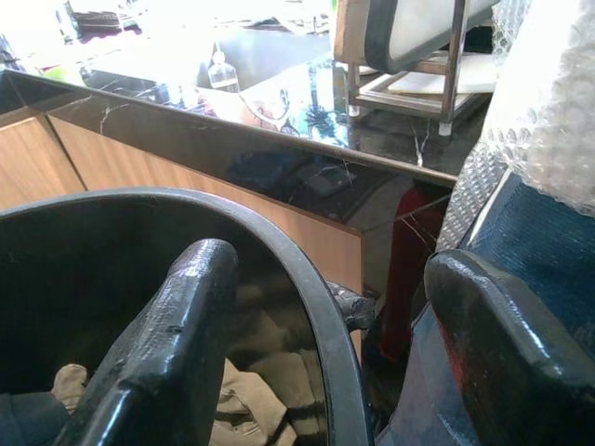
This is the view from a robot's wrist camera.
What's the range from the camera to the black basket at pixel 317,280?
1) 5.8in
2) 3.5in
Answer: 1
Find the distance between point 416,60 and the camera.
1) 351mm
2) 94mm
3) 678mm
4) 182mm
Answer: 1
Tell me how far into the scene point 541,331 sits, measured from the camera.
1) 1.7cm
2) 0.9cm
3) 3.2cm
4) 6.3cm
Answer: 4
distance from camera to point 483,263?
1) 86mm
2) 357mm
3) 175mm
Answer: 1
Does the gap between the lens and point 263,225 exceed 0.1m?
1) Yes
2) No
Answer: 1
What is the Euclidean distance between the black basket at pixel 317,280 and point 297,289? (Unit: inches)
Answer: 0.4in
